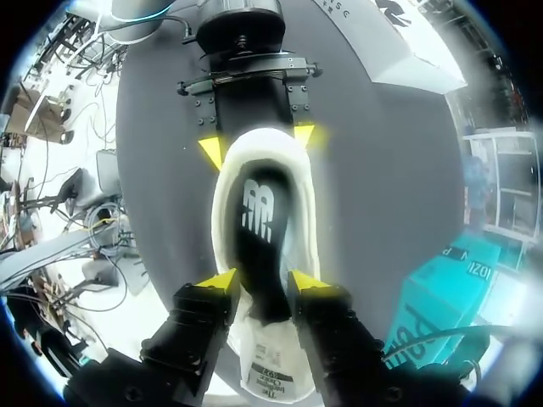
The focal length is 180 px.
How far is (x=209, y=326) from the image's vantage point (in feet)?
0.214

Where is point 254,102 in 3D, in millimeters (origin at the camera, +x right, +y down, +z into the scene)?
(-13, -123, 188)

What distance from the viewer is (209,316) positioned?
7.1 centimetres

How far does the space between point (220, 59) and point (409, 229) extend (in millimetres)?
352

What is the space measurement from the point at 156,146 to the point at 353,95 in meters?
0.272

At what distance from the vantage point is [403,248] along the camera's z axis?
0.756 ft

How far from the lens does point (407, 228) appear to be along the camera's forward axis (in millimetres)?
227

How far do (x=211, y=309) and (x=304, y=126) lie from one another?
0.161 m

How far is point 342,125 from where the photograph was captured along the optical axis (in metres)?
0.199

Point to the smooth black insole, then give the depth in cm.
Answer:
(259,213), 16.1 cm

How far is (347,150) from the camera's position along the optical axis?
8.02 inches

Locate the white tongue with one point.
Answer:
[271,373]

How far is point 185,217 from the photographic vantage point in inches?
7.81

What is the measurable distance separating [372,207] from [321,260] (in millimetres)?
101

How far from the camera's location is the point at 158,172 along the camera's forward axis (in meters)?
0.190

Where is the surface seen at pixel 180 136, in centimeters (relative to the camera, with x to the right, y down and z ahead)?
(-10.3, -8.4, 18.7)

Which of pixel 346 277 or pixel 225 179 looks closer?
pixel 225 179

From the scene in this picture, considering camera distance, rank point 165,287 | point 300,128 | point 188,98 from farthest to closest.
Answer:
1. point 165,287
2. point 188,98
3. point 300,128

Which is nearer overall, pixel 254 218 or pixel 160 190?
pixel 254 218
